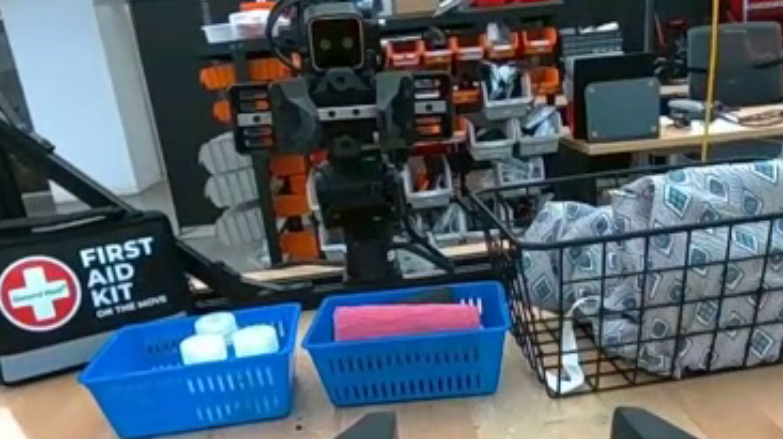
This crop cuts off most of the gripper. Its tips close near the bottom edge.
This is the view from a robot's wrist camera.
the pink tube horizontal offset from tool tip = 1.4 in left
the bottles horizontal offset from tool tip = 6.8 in left
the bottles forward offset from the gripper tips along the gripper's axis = 15.1 in
